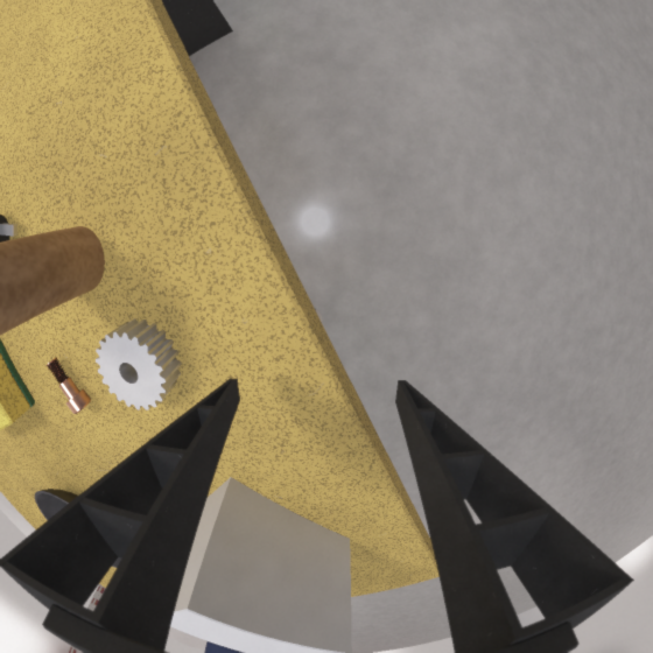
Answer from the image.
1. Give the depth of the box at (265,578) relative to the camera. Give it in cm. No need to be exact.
13 centimetres
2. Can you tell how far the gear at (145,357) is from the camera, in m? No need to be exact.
0.13 metres
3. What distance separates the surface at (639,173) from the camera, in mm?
695 millimetres
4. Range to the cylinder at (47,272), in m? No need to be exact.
0.09 metres
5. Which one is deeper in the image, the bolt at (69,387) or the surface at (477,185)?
The surface at (477,185)
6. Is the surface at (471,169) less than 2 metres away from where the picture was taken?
Yes
